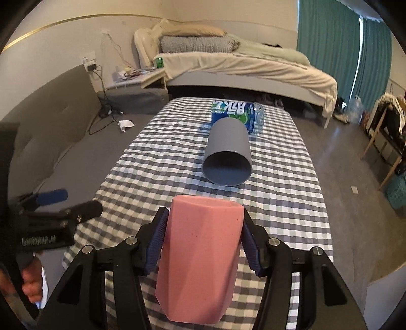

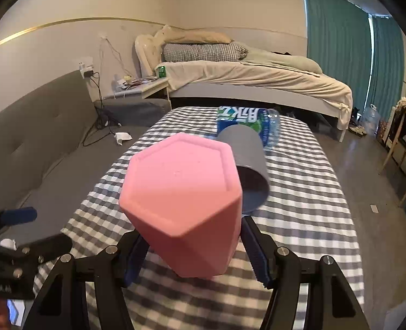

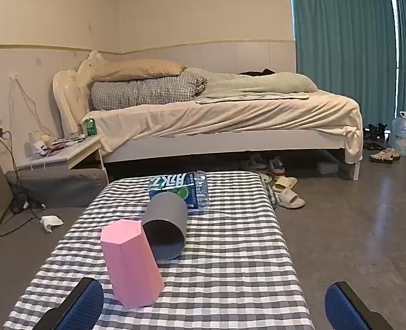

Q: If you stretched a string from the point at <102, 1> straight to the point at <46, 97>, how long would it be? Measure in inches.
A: ~62.5 inches
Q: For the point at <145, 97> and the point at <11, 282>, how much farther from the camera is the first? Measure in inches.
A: ~50.3 inches
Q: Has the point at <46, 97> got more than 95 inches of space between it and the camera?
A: no
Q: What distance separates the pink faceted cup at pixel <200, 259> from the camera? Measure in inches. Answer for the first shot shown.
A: ~3.2 inches
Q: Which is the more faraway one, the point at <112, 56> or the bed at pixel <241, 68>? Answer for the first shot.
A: the bed at pixel <241, 68>
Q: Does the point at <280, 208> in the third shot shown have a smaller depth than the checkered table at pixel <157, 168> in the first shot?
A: no
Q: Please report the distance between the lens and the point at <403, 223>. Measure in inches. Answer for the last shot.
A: ~46.7 inches
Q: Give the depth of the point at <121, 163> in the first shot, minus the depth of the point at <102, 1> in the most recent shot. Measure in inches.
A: -84.2 inches
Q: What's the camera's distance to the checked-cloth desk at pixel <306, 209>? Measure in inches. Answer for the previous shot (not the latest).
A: ~7.1 inches
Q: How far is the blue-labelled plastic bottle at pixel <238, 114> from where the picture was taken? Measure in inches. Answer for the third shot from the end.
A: ~11.4 inches
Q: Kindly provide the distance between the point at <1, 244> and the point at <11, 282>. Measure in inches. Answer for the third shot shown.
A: ~11.4 inches
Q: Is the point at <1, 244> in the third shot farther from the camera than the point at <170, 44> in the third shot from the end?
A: no
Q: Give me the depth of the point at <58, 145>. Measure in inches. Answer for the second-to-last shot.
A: ~25.1 inches
